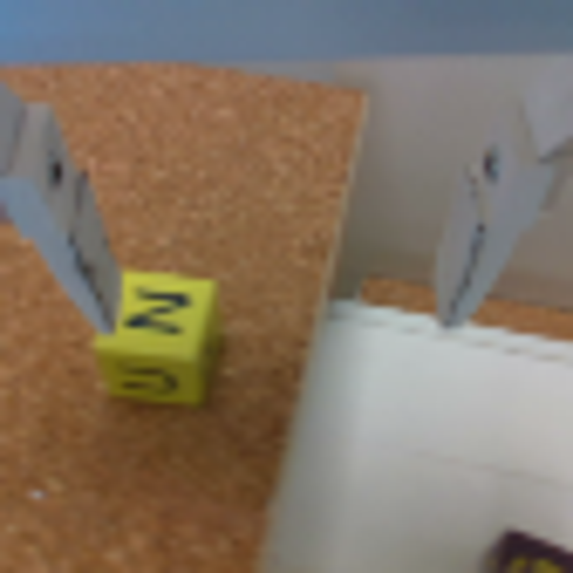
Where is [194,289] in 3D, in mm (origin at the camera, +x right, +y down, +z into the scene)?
(-36, 1, 258)

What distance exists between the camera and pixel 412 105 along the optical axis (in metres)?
0.448

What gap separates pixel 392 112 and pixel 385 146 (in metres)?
0.029

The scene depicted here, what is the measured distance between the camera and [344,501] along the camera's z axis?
1.186 feet

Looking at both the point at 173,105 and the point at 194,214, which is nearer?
the point at 194,214

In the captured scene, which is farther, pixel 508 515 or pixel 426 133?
pixel 426 133

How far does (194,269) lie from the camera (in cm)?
30.6

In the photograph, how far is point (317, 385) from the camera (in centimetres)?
39.9

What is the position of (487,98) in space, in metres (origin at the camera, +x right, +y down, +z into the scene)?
(0.117, -0.114, 0.435)

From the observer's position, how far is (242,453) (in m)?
0.259

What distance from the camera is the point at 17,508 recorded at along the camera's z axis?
24.6 cm

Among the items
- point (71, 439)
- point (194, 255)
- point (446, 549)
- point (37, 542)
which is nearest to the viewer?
point (37, 542)

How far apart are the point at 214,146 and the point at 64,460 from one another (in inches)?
6.51

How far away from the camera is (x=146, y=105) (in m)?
0.365

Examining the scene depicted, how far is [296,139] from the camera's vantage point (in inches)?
13.91

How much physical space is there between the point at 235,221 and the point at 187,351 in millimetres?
94

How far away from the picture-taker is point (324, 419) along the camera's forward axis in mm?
387

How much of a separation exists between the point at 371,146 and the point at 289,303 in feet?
0.705

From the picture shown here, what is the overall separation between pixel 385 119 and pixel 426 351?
0.152 m

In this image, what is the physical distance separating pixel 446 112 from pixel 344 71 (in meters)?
0.069

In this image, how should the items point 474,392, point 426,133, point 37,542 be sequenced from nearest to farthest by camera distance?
1. point 37,542
2. point 474,392
3. point 426,133

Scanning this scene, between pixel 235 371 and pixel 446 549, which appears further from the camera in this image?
pixel 446 549

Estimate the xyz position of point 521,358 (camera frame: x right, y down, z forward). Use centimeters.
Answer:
(13.1, 4.1, 41.3)
